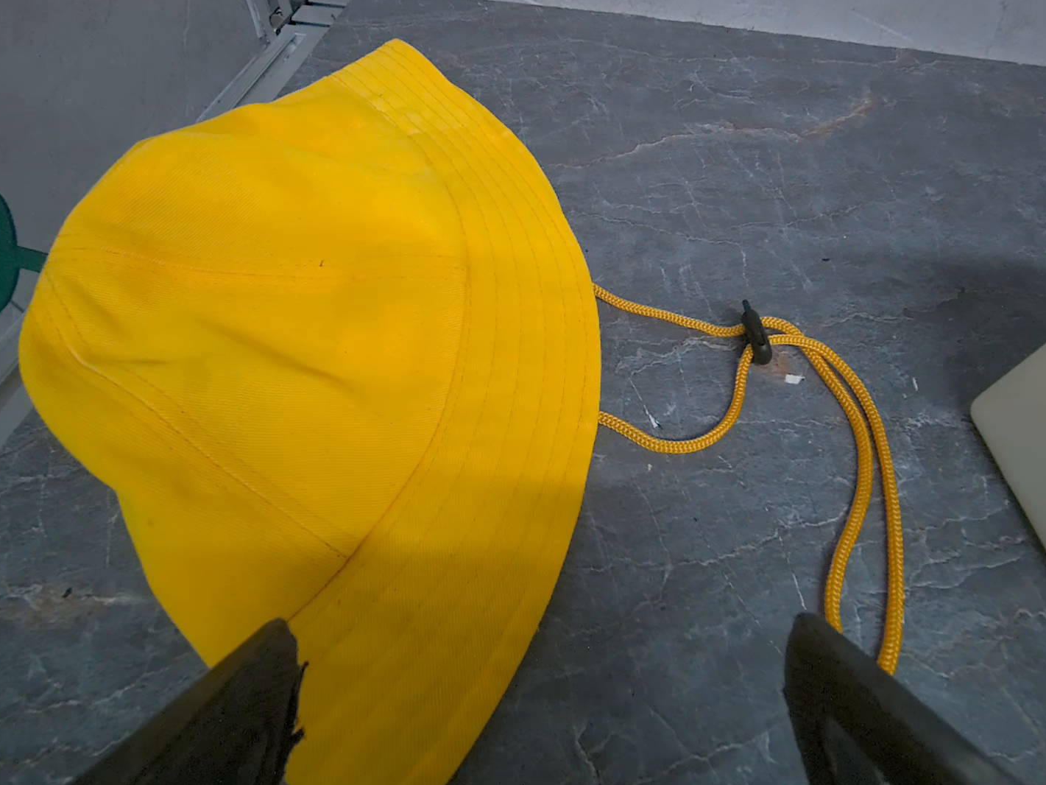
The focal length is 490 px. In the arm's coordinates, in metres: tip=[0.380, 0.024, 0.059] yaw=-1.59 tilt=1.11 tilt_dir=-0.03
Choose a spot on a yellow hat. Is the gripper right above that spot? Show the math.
Yellow hat: at (314, 342)
Spot straight below the gripper: (536, 685)
Offset right in the image ≈ -0.074 m
Offset up in the image ≈ 0.088 m
Image right, in the arm's axes = (cos(yaw), sin(yaw)) = (cos(-1.59), sin(-1.59)) = (-0.019, -1.000)
Image up, in the arm's axes = (-sin(yaw), cos(yaw)) = (1.000, -0.019)
Move = offset right × image right + offset up × image up = -0.074 × (-0.019, -1.000) + 0.088 × (1.000, -0.019) = (0.089, 0.072) m
Target = tip + move = (0.380, 0.024) + (0.089, 0.072) = (0.469, 0.096) m
Distance to move = √(0.089² + 0.072²) = 0.114 m
Lined up (within 0.02 m)? 0.114 ≥ 0.02, so no
